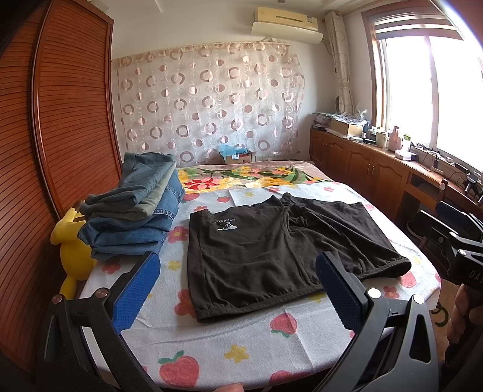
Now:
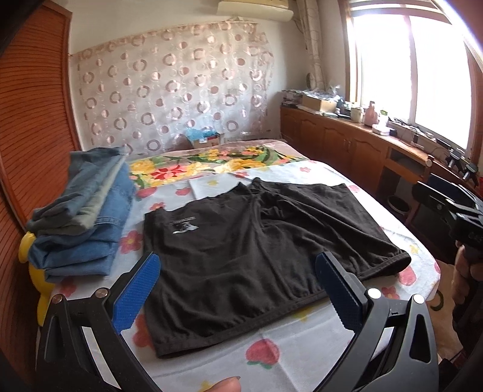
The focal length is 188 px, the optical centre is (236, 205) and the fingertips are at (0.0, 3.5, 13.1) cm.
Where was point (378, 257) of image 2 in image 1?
[382, 261]
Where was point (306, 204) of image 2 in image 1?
[327, 216]
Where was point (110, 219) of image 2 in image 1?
[166, 212]
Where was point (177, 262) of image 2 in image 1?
[219, 252]
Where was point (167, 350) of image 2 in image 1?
[208, 314]
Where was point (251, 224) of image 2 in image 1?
[282, 228]
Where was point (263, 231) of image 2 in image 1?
[291, 235]
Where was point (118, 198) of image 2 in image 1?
[172, 197]
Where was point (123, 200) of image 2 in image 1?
[175, 198]
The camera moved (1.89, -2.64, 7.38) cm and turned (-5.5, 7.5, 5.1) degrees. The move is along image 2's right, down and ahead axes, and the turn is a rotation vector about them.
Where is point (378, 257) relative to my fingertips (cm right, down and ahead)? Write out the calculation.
In image 1: (382, 261)
Lens distortion: too large to triangulate
Estimated depth ≈ 21.8 cm
Right of the camera ≈ 21.5 cm
Down from the camera ≈ 8.0 cm
From the fingertips = (right, down, depth) - fingertips = (21.5, 8.0, 21.8) - (0.0, 3.5, 13.1) = (21.5, 4.5, 8.7) cm
Would closing now pinch that exact spot? no
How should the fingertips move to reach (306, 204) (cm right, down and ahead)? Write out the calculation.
In image 1: (327, 216)
Lens distortion: too large to triangulate
Estimated depth ≈ 34.4 cm
Right of the camera ≈ 13.4 cm
Down from the camera ≈ -0.2 cm
From the fingertips = (right, down, depth) - fingertips = (13.4, -0.2, 34.4) - (0.0, 3.5, 13.1) = (13.4, -3.7, 21.3) cm
Would closing now pinch that exact spot? no
